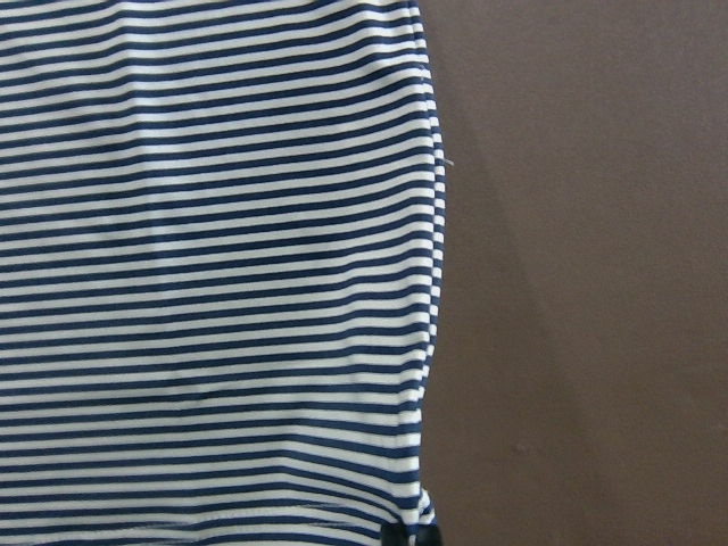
**From the camera, how far is pixel (505, 365)? Tell me briefly.**
Looks like 19.7 cm.

**What's the camera depth reading for pixel (617, 49)? Tell me briefly.**
Roughly 19.5 cm from the viewpoint.

**Less than 40 cm between the lens and pixel (675, 294)? (Y/N)**
Y

**Does pixel (471, 233) fall at a range of less than 40 cm from the camera? (Y/N)**
Y

**Pixel (59, 107) is how far from the camera? Tell me briefly.**
Somewhere near 20.7 cm.

**Tell me the distance from the viewpoint to pixel (67, 182). Tell me briefly.**
20.6 cm.

